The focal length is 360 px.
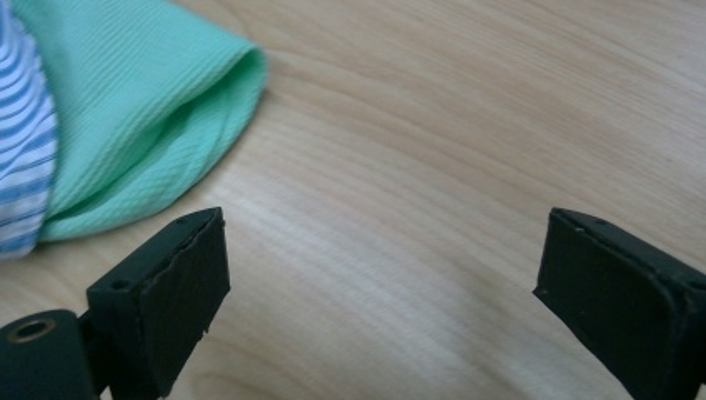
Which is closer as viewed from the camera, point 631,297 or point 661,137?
point 631,297

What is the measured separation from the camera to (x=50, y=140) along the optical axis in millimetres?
128

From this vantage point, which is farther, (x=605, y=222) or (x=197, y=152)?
(x=197, y=152)

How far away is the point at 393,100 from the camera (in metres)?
0.155

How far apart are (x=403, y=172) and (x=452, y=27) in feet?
0.279

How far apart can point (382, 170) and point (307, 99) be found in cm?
4.8

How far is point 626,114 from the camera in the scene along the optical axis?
151mm

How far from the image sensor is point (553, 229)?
0.283 feet

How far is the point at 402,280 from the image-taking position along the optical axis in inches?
4.82

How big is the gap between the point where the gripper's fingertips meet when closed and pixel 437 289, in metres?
0.032

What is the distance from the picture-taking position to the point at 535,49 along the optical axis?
0.549 feet

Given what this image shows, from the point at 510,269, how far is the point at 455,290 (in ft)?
0.069

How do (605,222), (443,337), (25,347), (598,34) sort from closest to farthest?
(25,347) → (605,222) → (443,337) → (598,34)

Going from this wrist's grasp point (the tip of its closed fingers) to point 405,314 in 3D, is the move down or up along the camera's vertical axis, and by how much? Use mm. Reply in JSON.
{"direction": "down", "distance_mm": 31}

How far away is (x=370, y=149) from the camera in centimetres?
14.5

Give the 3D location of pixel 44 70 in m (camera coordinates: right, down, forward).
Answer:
(-0.123, -0.051, 0.143)

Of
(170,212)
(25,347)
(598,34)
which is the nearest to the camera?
(25,347)

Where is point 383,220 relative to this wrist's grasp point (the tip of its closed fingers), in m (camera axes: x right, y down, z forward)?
(0.003, 0.001, 0.020)

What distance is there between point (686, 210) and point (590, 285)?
0.094 metres

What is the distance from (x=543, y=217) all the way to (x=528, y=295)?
0.099 ft

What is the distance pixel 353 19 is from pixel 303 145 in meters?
0.077

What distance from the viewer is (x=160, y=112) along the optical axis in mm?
133

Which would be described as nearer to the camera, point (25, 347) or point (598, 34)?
point (25, 347)

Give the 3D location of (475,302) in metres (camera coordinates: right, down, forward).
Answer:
(0.041, 0.034, 0.119)

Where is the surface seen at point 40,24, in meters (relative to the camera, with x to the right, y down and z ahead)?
(-0.134, -0.075, 0.155)

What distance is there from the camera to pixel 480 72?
0.530ft

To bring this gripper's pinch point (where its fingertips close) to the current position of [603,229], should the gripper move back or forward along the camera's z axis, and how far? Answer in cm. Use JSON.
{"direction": "back", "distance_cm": 3.7}
